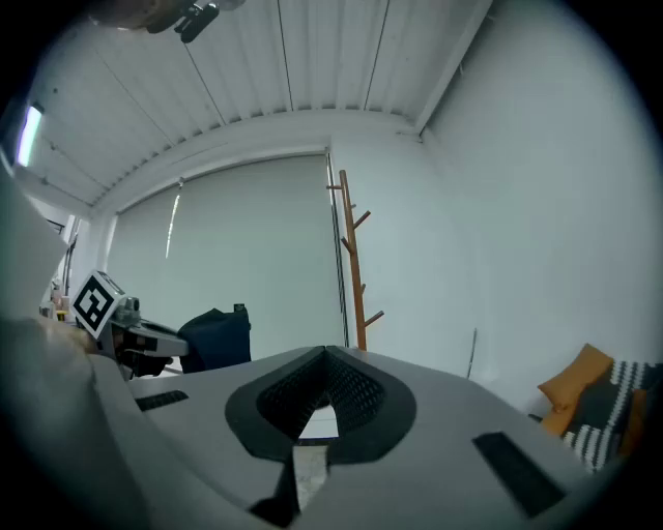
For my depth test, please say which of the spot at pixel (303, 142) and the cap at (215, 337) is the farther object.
The spot at pixel (303, 142).
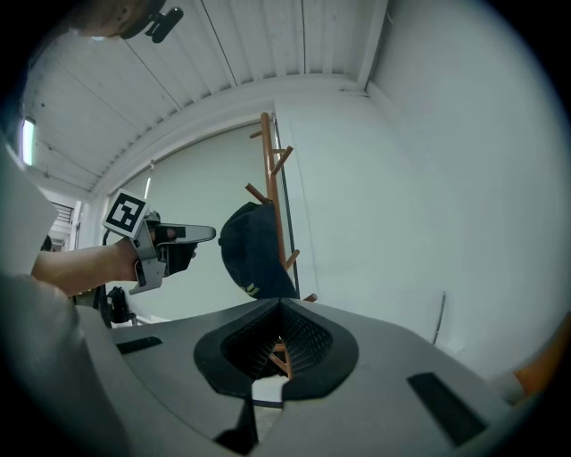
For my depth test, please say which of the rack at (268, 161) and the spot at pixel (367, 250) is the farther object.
The spot at pixel (367, 250).
